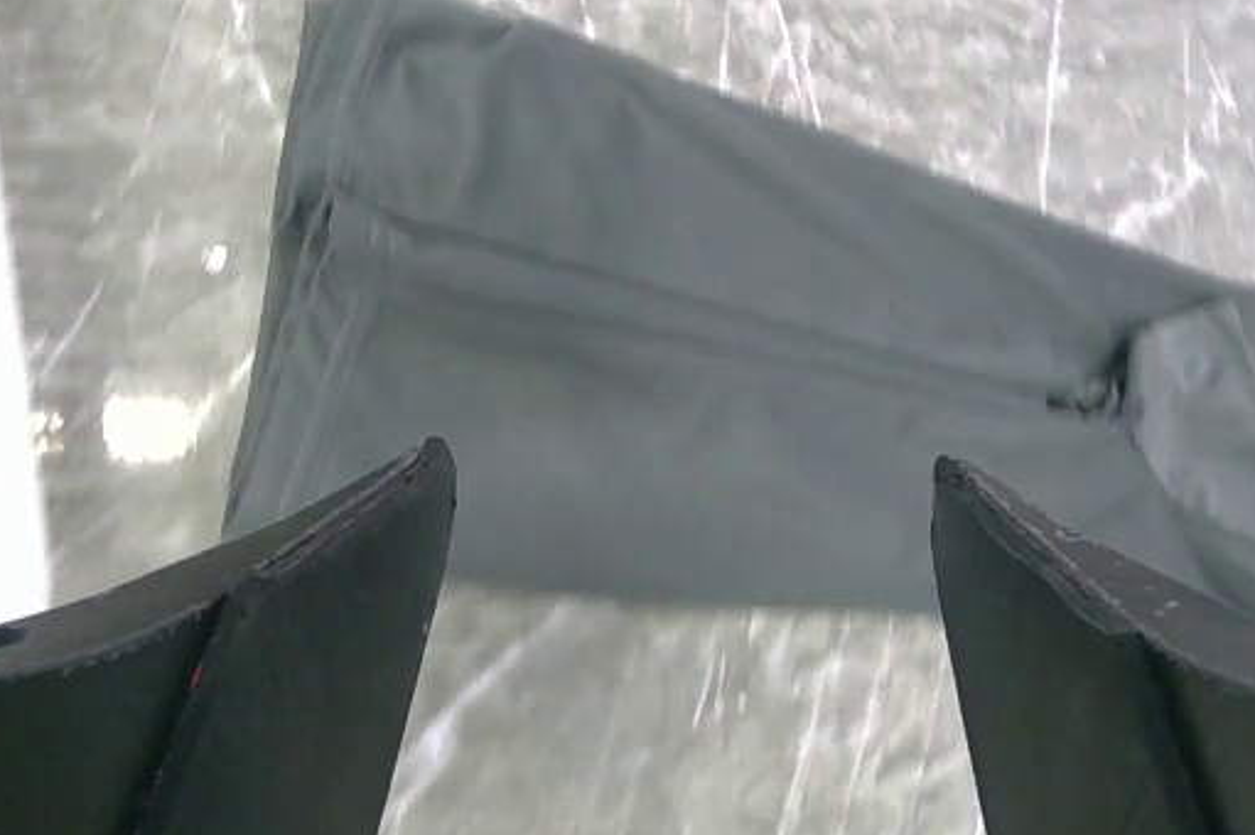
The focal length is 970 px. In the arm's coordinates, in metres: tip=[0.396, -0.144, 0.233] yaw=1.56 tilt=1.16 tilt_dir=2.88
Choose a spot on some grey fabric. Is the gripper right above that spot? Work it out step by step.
Grey fabric: at (696, 330)
Spot straight below the gripper: (405, 520)
Offset right in the picture ≈ 0.108 m
Offset up in the picture ≈ 0.081 m
Picture right, in the arm's axes = (cos(yaw), sin(yaw)) = (cos(1.56), sin(1.56)) = (0.011, 1.000)
Picture up, in the arm's axes = (-sin(yaw), cos(yaw)) = (-1.000, 0.011)
Move = offset right · picture right + offset up · picture up = 0.108 · (0.011, 1.000) + 0.081 · (-1.000, 0.011) = (-0.080, 0.109) m
New position = tip + move = (0.396, -0.144) + (-0.080, 0.109) = (0.316, -0.035) m
Distance to move = √((-0.080)² + 0.109²) = 0.135 m
Lined up (within 0.02 m)? 0.135 ≥ 0.02, so no
